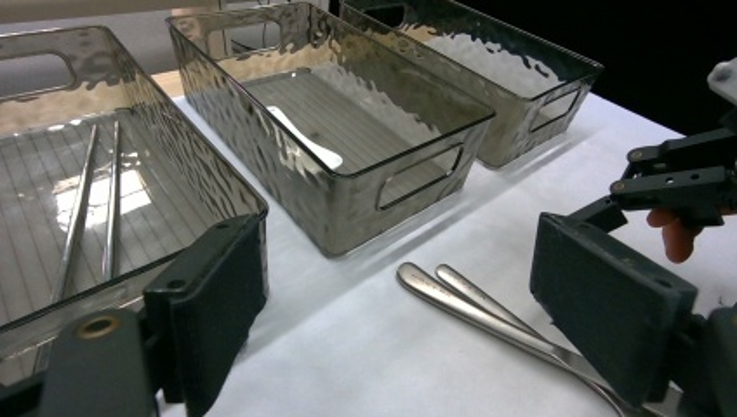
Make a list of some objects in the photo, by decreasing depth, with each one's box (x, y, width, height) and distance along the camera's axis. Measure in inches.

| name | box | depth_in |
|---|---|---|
| gray transparent plastic bin | [339, 0, 264, 169] | 17.6 |
| gray transparent plastic bin | [167, 3, 327, 254] | 14.4 |
| gray transparent plastic bin | [0, 26, 268, 360] | 12.9 |
| white plastic spoon | [268, 106, 74, 64] | 12.2 |
| metal chopstick | [33, 123, 66, 251] | 10.2 |
| silver metal utensil | [398, 262, 282, 153] | 9.9 |
| metal chopstick | [103, 120, 19, 161] | 9.3 |

